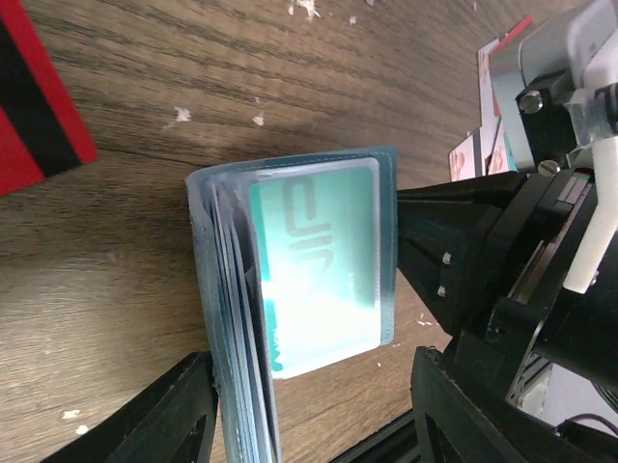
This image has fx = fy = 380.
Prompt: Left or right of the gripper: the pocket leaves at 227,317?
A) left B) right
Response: A

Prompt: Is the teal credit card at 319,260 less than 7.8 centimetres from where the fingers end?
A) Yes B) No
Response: A

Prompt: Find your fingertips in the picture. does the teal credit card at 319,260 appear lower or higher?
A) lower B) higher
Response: B

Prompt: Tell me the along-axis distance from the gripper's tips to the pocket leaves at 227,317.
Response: 6 millimetres

